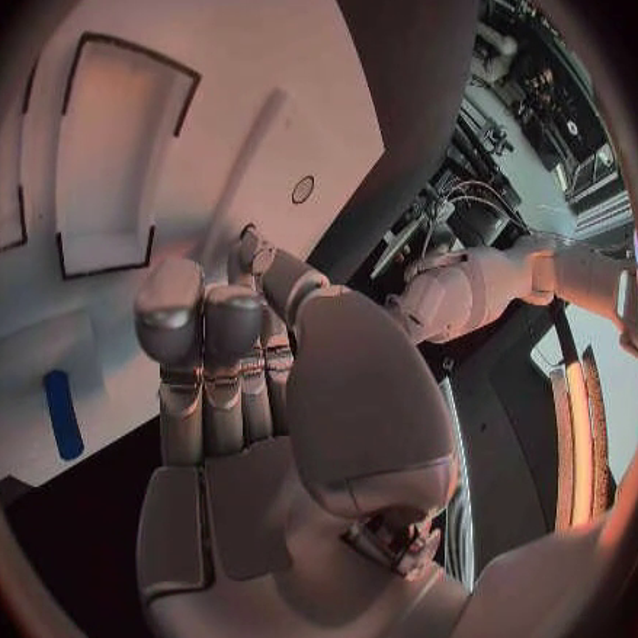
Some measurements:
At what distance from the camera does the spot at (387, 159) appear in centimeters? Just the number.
21.5
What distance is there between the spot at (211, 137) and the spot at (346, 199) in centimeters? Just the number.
17.9
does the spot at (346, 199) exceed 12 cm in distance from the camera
yes
